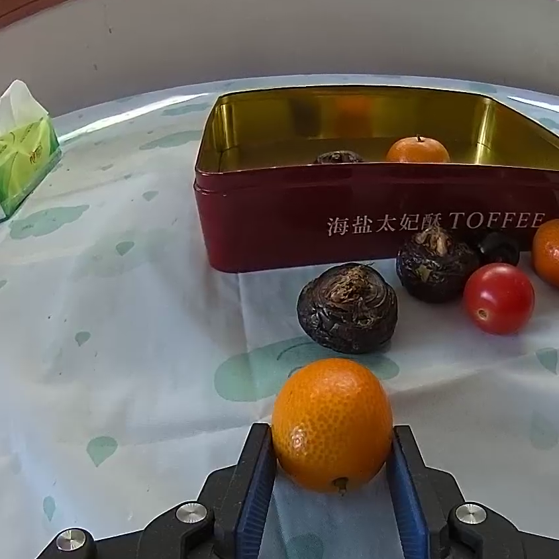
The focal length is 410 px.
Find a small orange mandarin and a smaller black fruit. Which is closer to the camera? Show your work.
Small orange mandarin: pixel (332, 425), depth ≈ 10.1 cm
Smaller black fruit: pixel (501, 248), depth ≈ 18.2 cm
Depths: 10.1 < 18.2
Closer: small orange mandarin
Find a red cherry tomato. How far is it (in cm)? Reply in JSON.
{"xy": [498, 299], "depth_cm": 15.1}
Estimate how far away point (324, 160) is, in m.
0.244
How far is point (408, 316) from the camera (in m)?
0.172
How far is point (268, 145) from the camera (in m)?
0.311
